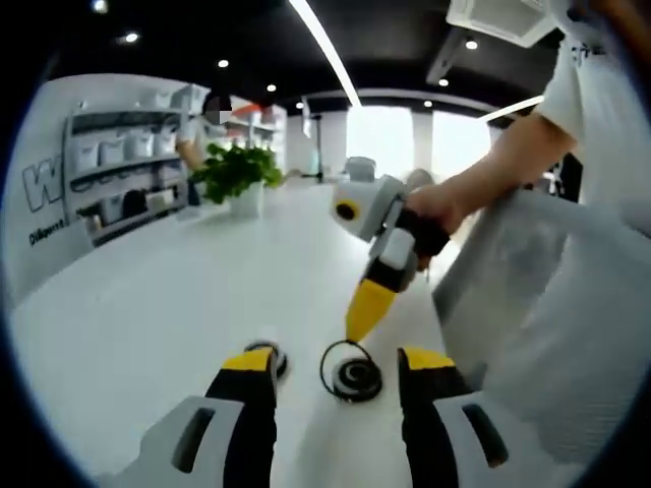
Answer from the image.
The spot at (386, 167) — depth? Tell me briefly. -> Roughly 4723 millimeters from the viewpoint.
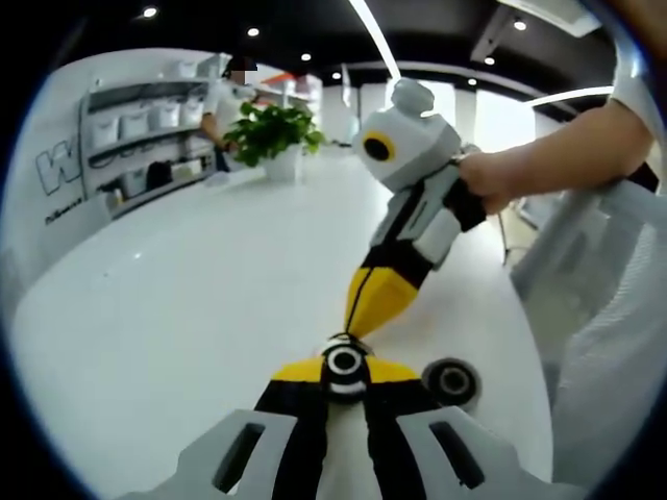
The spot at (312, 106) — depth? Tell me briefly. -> Roughly 3740 millimeters from the viewpoint.
